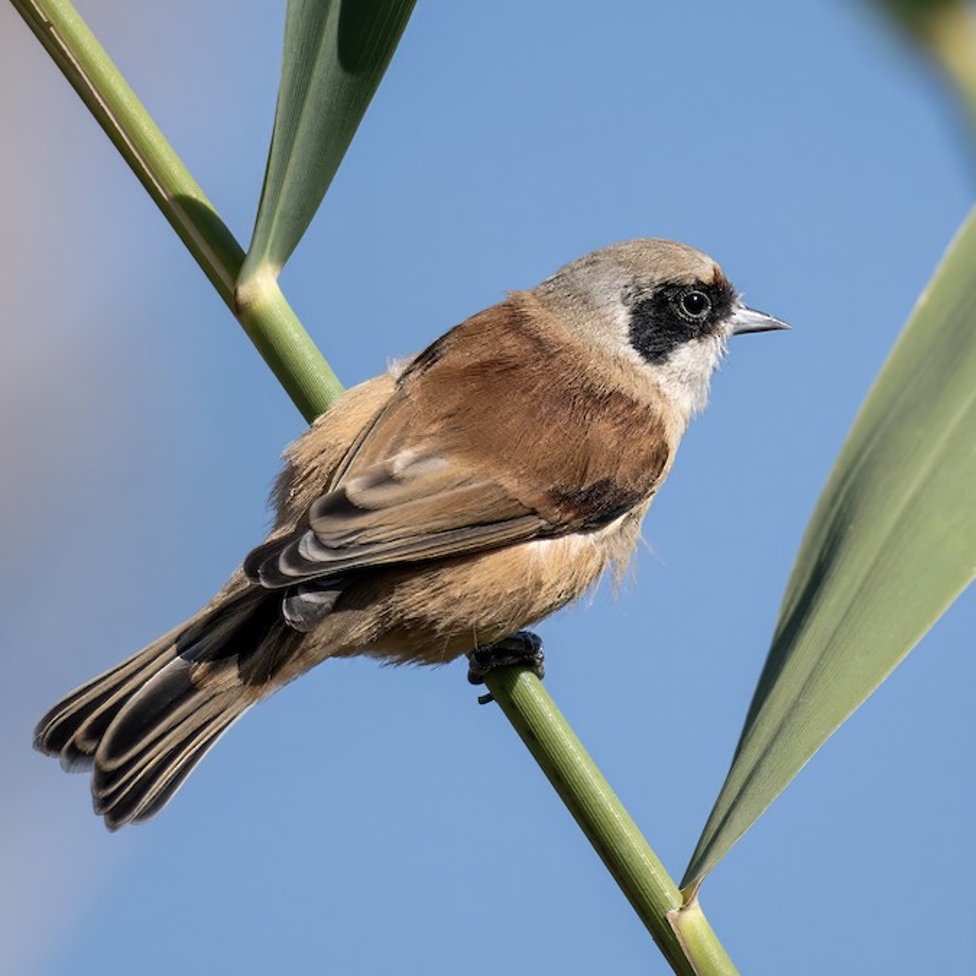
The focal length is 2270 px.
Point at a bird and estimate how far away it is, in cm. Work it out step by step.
Location: (431, 509)
Edge pixels: (71, 769), (732, 285)
Size in the image = sqrt((732 - 71)^2 + (769 - 285)^2) = 819 px
Real size: about 9.8 cm
Depth = focal length * real size / size in the image = 2270 * 9.8 / 819 = 27.2 cm
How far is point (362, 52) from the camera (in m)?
0.199
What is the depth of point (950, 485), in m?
0.170
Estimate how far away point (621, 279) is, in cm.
31.0
